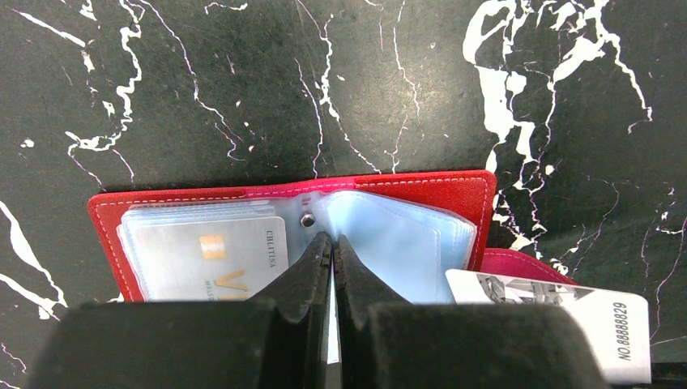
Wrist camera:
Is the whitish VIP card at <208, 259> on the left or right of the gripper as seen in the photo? Left.
